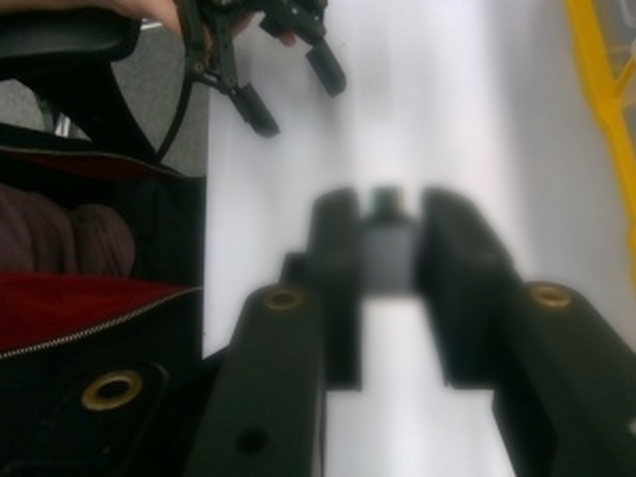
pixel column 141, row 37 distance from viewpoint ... 1432 millimeters
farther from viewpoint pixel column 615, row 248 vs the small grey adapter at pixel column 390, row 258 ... pixel column 615, row 248
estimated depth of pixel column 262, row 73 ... 443 millimeters
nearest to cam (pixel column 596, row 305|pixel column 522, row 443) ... pixel column 522, row 443
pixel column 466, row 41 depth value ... 399 millimeters
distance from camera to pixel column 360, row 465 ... 326 millimeters
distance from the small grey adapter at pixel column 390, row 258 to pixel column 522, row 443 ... 41 millimeters
